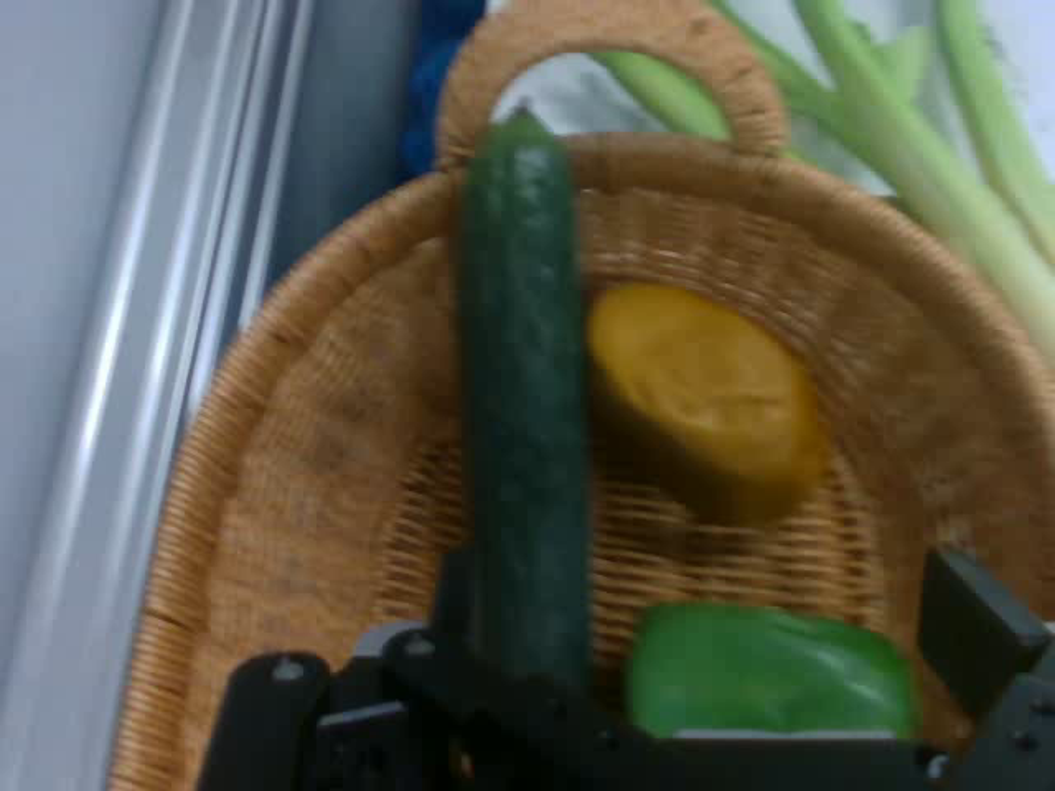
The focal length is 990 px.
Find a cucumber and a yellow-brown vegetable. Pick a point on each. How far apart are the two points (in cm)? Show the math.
Cucumber: at (521, 330), depth ≈ 29.4 cm
Yellow-brown vegetable: at (709, 402), depth ≈ 30.0 cm
Gap across the image ≈ 6.0 cm
Depth gap = 30.0 - 29.4 = 0.6 cm
Distance = √(gap across the image² + depth gap²) = √(6.0² + 0.6²) = 6.0 cm
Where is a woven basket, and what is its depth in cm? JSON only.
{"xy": [314, 511], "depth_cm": 35.1}
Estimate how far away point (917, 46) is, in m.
0.400
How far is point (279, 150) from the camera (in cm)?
56.1
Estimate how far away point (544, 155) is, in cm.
30.0
